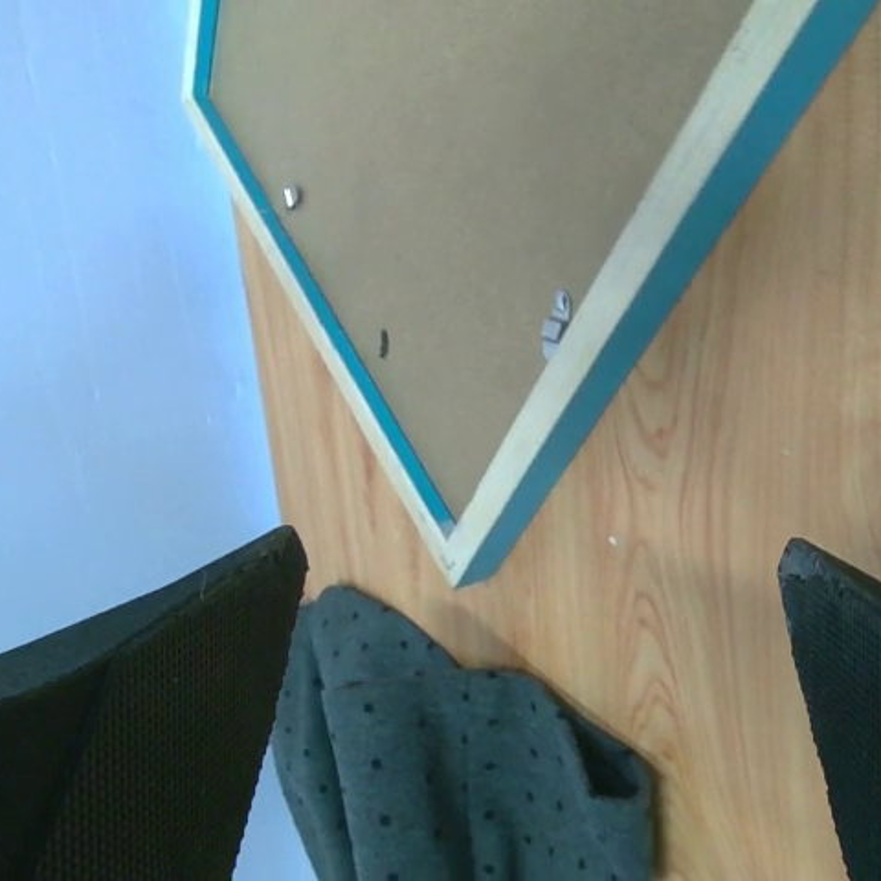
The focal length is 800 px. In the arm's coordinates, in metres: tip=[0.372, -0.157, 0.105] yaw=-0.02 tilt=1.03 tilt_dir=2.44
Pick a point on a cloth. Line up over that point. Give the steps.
Cloth: at (452, 780)
Spot straight below the gripper: (820, 463)
Offset right in the image ≈ -0.121 m
Offset up in the image ≈ -0.160 m
Image right, in the arm's axes = (cos(yaw), sin(yaw)) = (cos(-0.02), sin(-0.02)) = (1.000, -0.020)
Image up, in the arm's axes = (-sin(yaw), cos(yaw)) = (0.020, 1.000)
Move = offset right · image right + offset up · image up = -0.121 · (1.000, -0.020) + (-0.160) · (0.020, 1.000) = (-0.124, -0.158) m
Target = tip + move = (0.372, -0.157) + (-0.124, -0.158) = (0.248, -0.315) m
Distance to move = √((-0.124)² + (-0.158)²) = 0.201 m
Lined up to begin with (within 0.02 m)? 0.201 ≥ 0.02, so no
